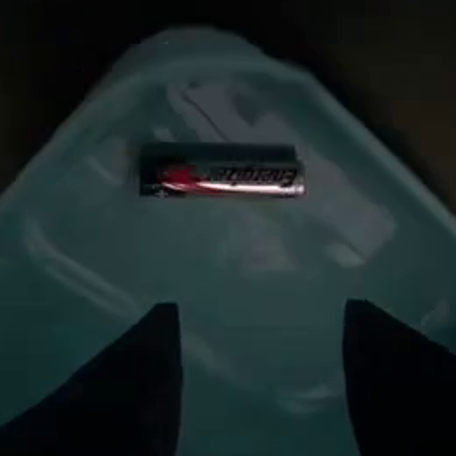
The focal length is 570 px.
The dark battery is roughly 13 mm across.
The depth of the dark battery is 146 mm.
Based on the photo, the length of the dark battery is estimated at 43 mm.
